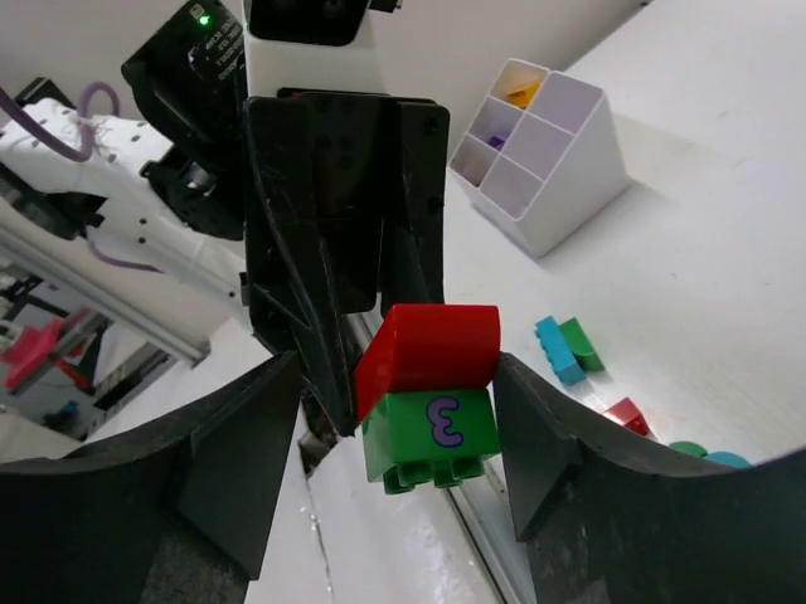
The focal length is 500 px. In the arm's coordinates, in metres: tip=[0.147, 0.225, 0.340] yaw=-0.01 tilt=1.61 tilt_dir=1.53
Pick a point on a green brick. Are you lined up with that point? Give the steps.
Green brick: pixel (433, 434)
Spot straight below the gripper: (394, 362)
Error right in the picture ≈ 0.009 m
Error up in the picture ≈ -0.024 m
Picture right, in the arm's axes = (cos(yaw), sin(yaw)) = (cos(-0.01), sin(-0.01)) = (1.000, -0.010)
Picture up, in the arm's axes = (-sin(yaw), cos(yaw)) = (0.010, 1.000)
Move = error right · picture right + error up · picture up = 0.009 · (1.000, -0.010) + (-0.024) · (0.010, 1.000) = (0.009, -0.024) m
Goal = tip + move = (0.147, 0.225) + (0.009, -0.024) = (0.156, 0.201) m
Length of the move = √(0.009² + (-0.024)²) = 0.026 m
Lined up (within 0.02 m)? 0.026 ≥ 0.02, so no
